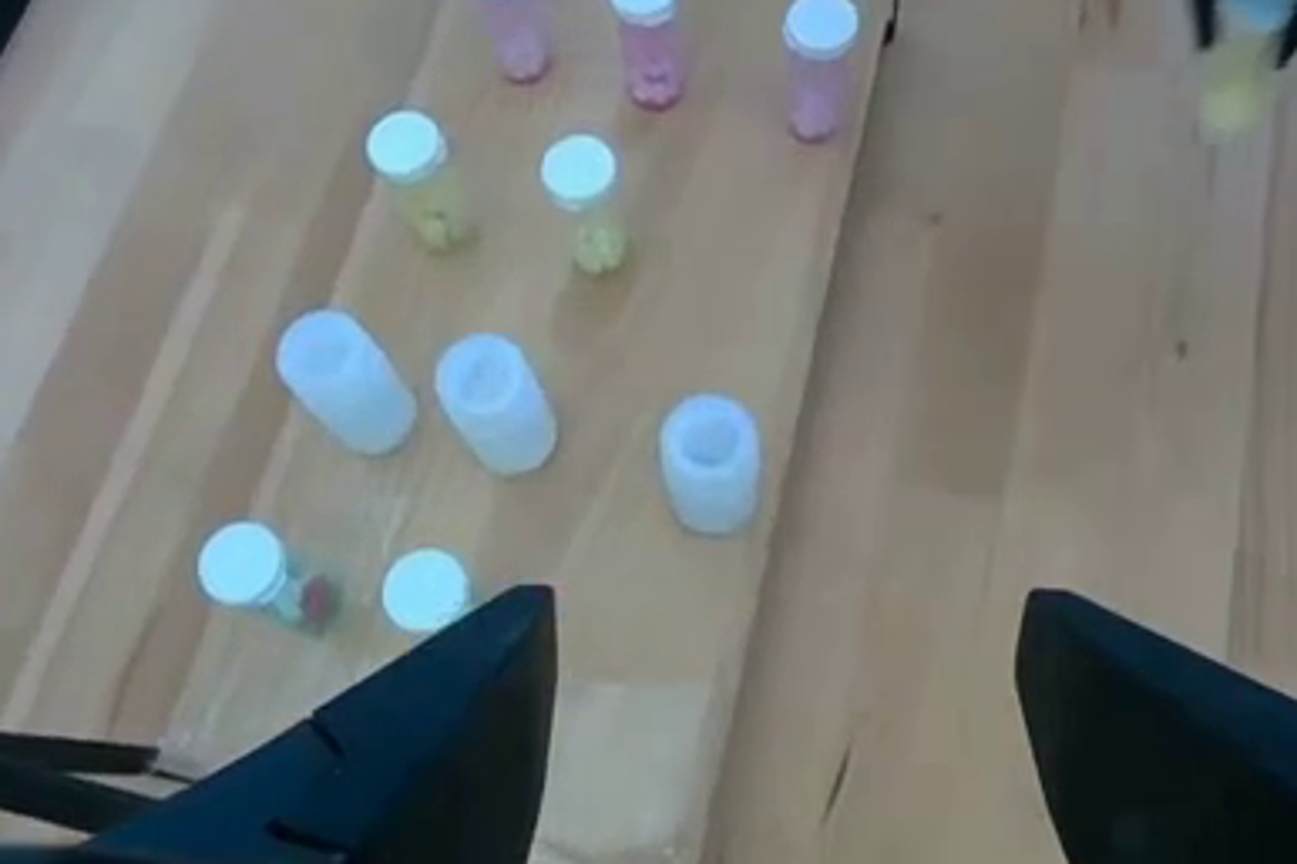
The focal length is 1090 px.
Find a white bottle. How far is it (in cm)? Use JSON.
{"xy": [337, 374], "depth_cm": 36.7}
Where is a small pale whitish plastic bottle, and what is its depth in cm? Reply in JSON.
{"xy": [404, 146], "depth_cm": 39.3}
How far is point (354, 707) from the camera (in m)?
0.078
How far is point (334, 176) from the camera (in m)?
0.514
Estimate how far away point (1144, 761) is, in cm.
8.1
